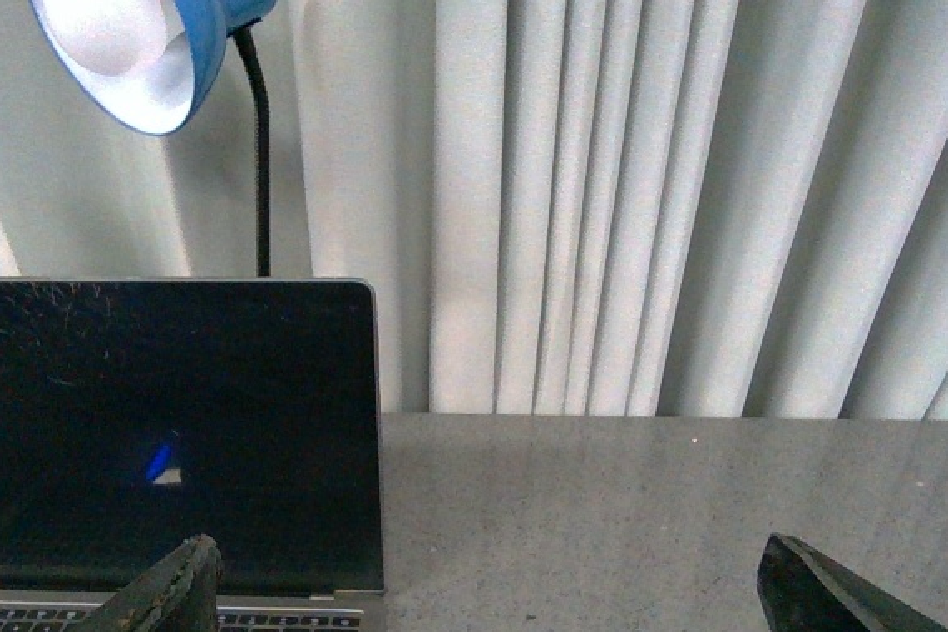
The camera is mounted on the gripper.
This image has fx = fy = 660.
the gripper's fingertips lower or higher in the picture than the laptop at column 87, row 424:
lower
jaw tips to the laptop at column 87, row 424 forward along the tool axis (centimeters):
24.0
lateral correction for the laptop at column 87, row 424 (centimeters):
19.8 left
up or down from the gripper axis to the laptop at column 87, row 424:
down
